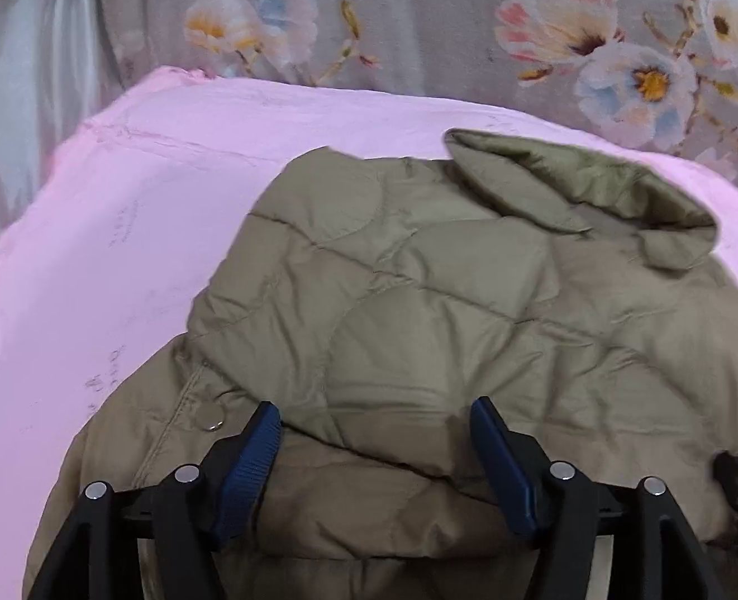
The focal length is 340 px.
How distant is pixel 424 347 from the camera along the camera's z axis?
12.9 centimetres

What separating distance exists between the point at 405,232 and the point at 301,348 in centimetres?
8.3

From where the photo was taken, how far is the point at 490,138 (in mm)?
242

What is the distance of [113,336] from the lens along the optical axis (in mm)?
187

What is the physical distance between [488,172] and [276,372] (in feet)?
0.633

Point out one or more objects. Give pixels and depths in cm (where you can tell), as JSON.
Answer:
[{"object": "olive quilted jacket", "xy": [429, 296], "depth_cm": 14.5}, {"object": "pink sheet", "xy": [66, 284]}]

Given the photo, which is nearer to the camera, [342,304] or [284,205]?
[342,304]

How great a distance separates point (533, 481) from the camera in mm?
64

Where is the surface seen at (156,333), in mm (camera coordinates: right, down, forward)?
(-137, 21, 191)

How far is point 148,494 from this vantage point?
0.205ft

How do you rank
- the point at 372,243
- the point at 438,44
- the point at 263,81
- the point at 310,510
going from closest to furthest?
the point at 310,510, the point at 372,243, the point at 438,44, the point at 263,81

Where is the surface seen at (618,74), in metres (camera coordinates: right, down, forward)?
(0.357, -0.332, 0.314)

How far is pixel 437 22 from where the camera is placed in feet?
1.171

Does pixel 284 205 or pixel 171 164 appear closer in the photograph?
pixel 284 205

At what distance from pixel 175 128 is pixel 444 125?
13.69 inches

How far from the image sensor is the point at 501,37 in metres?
0.347

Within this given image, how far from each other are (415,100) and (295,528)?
0.506 m

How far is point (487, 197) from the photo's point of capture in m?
0.210
